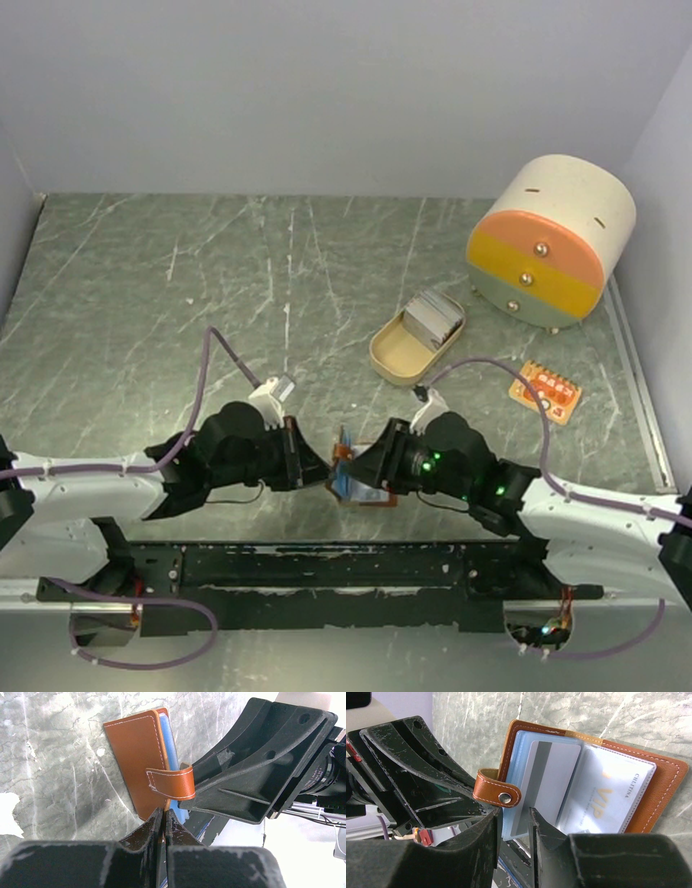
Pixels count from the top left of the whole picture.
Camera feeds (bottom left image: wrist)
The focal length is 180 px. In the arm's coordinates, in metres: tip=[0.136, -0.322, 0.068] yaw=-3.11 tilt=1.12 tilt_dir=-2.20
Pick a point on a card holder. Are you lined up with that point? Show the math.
Card holder: at (133, 753)
Going straight down, the gripper lands at: (121, 803)
Error right in the image ~ -0.012 m, ignoring height (the point only appears right of the landing spot because of the viewpoint)
Error up in the image ~ 0.049 m
Image right, in the arm's axes = (cos(yaw), sin(yaw)) = (cos(-3.11), sin(-3.11)) = (-1.000, -0.032)
Image up, in the arm's axes = (-sin(yaw), cos(yaw)) = (0.032, -1.000)
Move = error right * image right + error up * image up = -0.012 * (-1.000, -0.032) + 0.049 * (0.032, -1.000) = (0.014, -0.049) m
Target = tip + move = (0.136, -0.322) + (0.014, -0.049) = (0.150, -0.371) m
Distance to move = sqrt(0.014**2 + (-0.049)**2) = 0.051 m
Lined up (within 0.02 m)? 0.051 >= 0.02, so no
